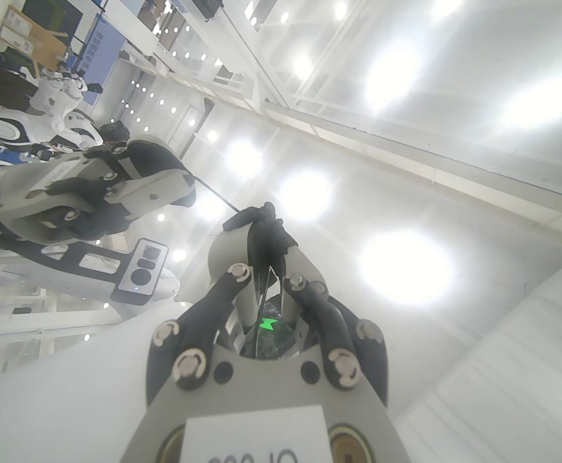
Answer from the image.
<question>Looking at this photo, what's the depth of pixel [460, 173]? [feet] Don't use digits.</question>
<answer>six feet</answer>
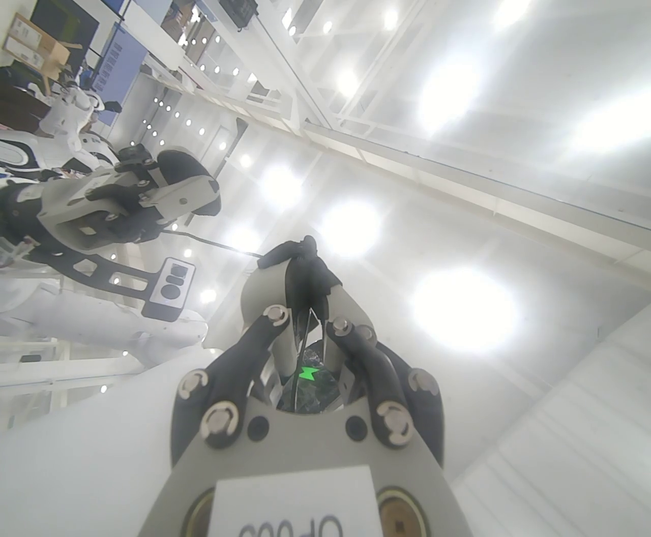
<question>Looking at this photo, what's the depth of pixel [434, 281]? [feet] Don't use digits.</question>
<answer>eight feet</answer>
